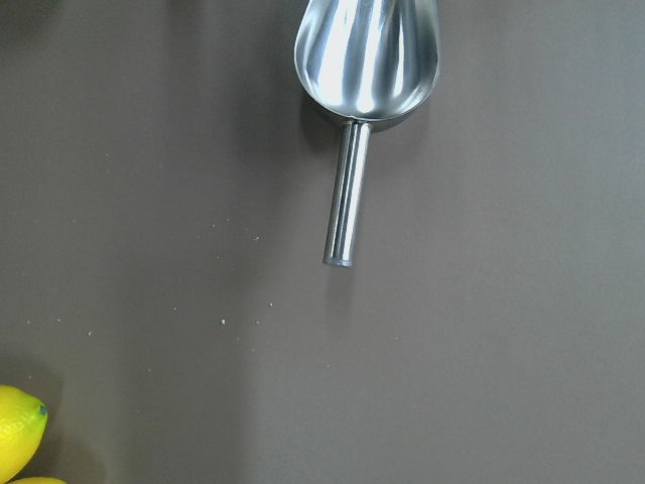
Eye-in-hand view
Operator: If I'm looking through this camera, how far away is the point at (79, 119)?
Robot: The depth is 348 mm.
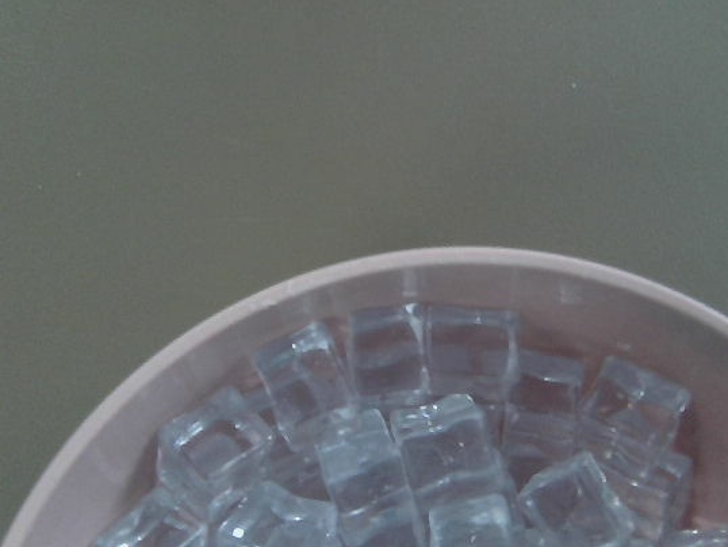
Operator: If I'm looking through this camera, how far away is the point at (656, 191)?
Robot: The depth is 222 mm.
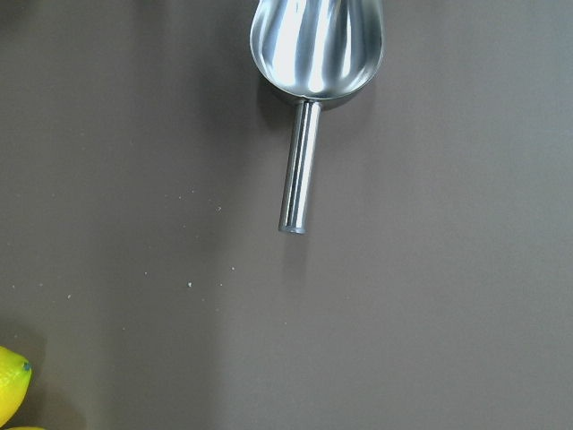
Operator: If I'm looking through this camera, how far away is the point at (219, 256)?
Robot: The depth is 339 mm.
